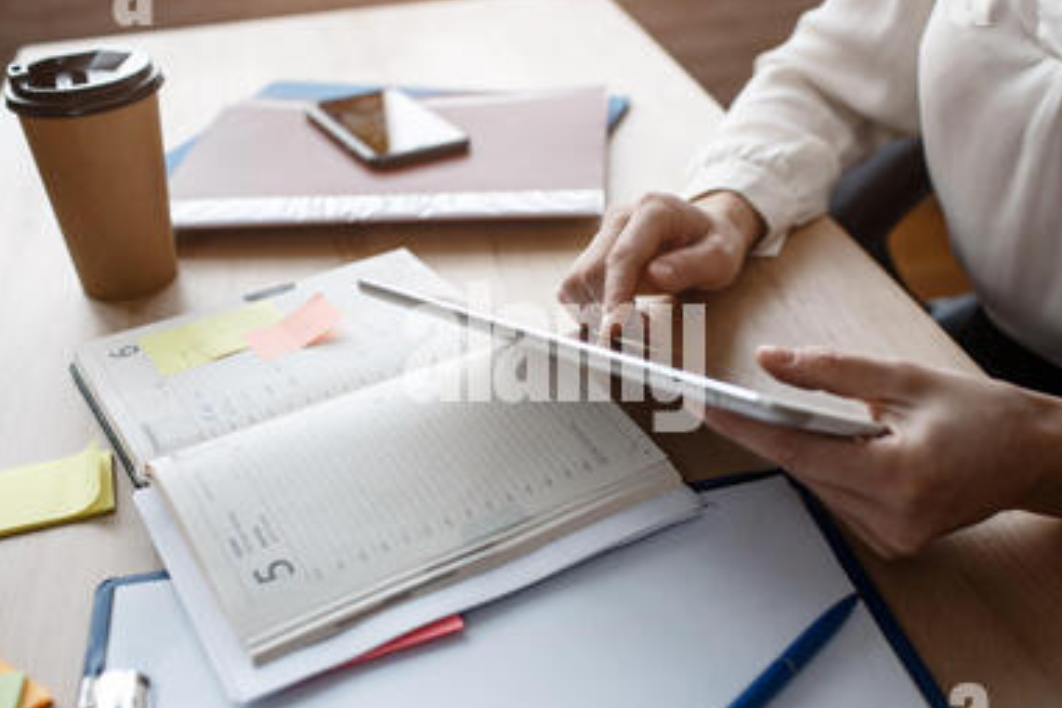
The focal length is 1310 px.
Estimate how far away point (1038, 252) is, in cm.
72.8
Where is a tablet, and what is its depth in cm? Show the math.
Pixel: (650, 374)
Edge pixels: (360, 291), (885, 430)
Size in the image = √((885 − 360)² + (430 − 291)²) = 543 px
Physical size ≈ 20.7 cm
Depth = focal length × physical size ÷ size in the image = 1310 × 20.7 ÷ 543 = 49.9 cm
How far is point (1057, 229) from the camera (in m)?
0.714
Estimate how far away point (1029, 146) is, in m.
0.698
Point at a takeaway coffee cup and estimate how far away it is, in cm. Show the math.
Pixel: (101, 163)
Edge pixels: (71, 54), (137, 296)
Size in the image = √((137 − 71)² + (296 − 54)²) = 251 px
Physical size ≈ 13.0 cm
Depth = focal length × physical size ÷ size in the image = 1310 × 13.0 ÷ 251 = 67.8 cm
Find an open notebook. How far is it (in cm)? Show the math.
Pixel: (352, 464)
Edge pixels: (112, 436), (692, 503)
Size in the image = √((692 − 112)² + (503 − 436)²) = 584 px
Physical size ≈ 25.5 cm
Depth = focal length × physical size ÷ size in the image = 1310 × 25.5 ÷ 584 = 57.2 cm
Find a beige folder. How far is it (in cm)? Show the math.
Pixel: (450, 188)
Edge pixels: (171, 182), (606, 154)
Size in the image = √((606 − 171)² + (182 − 154)²) = 436 px
Physical size ≈ 27.0 cm
Depth = focal length × physical size ÷ size in the image = 1310 × 27.0 ÷ 436 = 81.1 cm
